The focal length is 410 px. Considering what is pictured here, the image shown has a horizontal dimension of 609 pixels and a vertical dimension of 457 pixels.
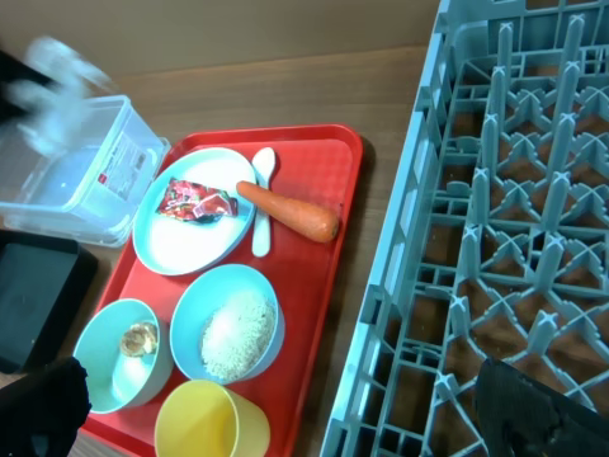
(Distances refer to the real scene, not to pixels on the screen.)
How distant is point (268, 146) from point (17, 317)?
444 mm

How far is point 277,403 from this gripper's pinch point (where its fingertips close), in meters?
0.319

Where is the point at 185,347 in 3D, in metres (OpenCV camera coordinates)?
(-0.123, 0.122, 0.417)

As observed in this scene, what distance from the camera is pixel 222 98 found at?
63.6cm

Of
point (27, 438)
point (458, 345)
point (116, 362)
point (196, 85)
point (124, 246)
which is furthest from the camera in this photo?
point (196, 85)

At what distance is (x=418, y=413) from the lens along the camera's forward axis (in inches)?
13.36

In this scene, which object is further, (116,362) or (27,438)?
(116,362)

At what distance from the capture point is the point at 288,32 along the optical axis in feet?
1.889

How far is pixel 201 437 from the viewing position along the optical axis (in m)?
0.347

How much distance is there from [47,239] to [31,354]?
188mm

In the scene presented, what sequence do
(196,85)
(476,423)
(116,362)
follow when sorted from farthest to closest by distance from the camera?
(196,85) > (116,362) > (476,423)

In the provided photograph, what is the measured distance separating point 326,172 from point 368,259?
12.5 centimetres

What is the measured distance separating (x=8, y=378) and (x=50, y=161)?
39.1 centimetres

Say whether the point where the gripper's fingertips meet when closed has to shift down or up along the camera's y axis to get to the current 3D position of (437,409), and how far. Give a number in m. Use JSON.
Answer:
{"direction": "down", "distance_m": 0.109}

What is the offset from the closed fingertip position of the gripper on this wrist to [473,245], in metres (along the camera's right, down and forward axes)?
(0.130, -0.022, 0.216)

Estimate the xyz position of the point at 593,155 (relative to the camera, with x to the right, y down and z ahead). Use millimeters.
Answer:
(252, -64, 373)

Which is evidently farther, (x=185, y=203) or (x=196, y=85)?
(x=196, y=85)

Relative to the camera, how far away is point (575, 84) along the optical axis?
0.347 m

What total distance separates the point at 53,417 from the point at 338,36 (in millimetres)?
570

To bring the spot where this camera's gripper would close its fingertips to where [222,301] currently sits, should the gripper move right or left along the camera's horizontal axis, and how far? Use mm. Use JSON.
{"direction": "left", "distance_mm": 84}

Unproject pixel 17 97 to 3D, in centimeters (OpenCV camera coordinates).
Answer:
(-23.1, -10.6, 31.4)

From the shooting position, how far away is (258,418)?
1.149 ft

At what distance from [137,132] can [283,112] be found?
0.675 feet

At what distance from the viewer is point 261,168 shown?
0.521m

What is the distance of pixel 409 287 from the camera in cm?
36.6

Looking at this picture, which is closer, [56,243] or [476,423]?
[476,423]

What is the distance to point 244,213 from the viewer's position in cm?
49.4
